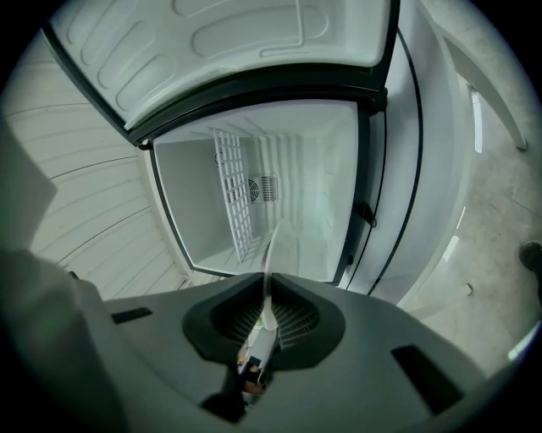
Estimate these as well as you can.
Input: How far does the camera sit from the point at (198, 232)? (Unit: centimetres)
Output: The camera is 38.3 centimetres from the point at (198, 232).
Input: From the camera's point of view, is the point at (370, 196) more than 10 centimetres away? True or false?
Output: true
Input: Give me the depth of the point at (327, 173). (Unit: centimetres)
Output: 33.4 centimetres or so.
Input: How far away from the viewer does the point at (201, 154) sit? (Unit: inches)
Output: Roughly 14.2 inches from the viewpoint.
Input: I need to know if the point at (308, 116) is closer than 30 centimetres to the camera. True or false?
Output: true
